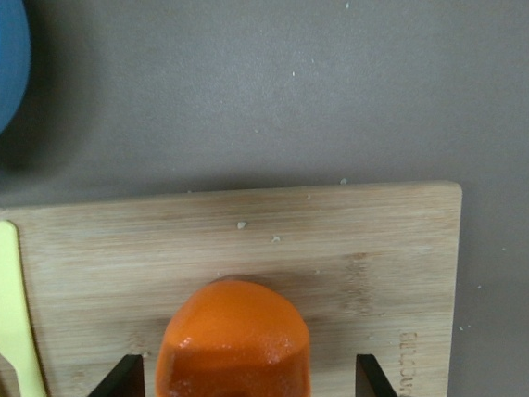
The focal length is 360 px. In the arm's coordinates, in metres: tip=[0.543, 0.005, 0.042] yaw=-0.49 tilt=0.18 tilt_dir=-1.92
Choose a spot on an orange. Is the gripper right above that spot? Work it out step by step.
Orange: at (232, 373)
Where the gripper would land: (251, 362)
Offset right in the picture ≈ -0.006 m
Offset up in the picture ≈ 0.011 m (measured in the arm's xy plane; from this camera angle, the point appears below the landing spot)
Picture right, in the arm's axes = (cos(yaw), sin(yaw)) = (cos(-0.49), sin(-0.49)) = (0.882, -0.471)
Picture up, in the arm's axes = (-sin(yaw), cos(yaw)) = (0.471, 0.882)
Move = offset right · picture right + offset up · picture up = -0.006 · (0.882, -0.471) + 0.011 · (0.471, 0.882) = (0.000, 0.013) m
New position = tip + move = (0.543, 0.005) + (0.000, 0.013) = (0.543, 0.018) m
Distance to move = √(0.000² + 0.013²) = 0.013 m
Lined up (within 0.02 m)? 0.013 < 0.02, so yes
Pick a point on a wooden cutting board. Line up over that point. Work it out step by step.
Wooden cutting board: at (361, 255)
Where the gripper would land: (251, 362)
Offset right in the picture ≈ 0.058 m
Offset up in the picture ≈ 0.038 m
Picture right, in the arm's axes = (cos(yaw), sin(yaw)) = (cos(-0.49), sin(-0.49)) = (0.882, -0.471)
Picture up, in the arm's axes = (-sin(yaw), cos(yaw)) = (0.471, 0.882)
Move = offset right · picture right + offset up · picture up = 0.058 · (0.882, -0.471) + 0.038 · (0.471, 0.882) = (0.069, 0.006) m
New position = tip + move = (0.543, 0.005) + (0.069, 0.006) = (0.612, 0.011) m
Distance to move = √(0.069² + 0.006²) = 0.069 m
Lined up to begin with (within 0.02 m)? 0.069 ≥ 0.02, so no
